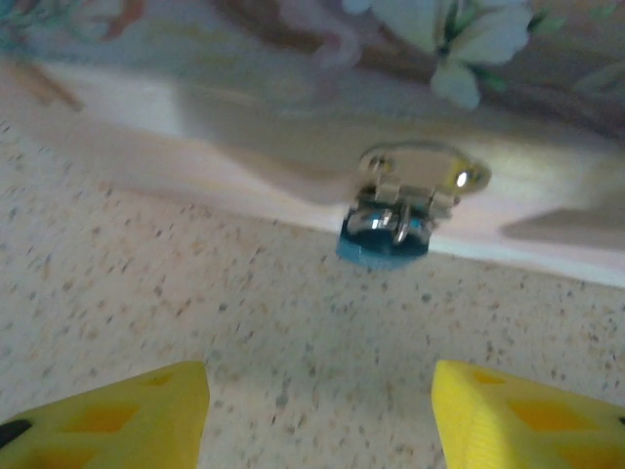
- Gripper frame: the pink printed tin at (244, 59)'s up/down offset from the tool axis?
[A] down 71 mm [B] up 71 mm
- [B]
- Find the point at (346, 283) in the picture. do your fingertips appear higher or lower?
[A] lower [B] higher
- [A]
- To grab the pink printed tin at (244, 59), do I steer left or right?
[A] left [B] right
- [A]
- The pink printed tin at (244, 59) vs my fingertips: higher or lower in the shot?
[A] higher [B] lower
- [A]
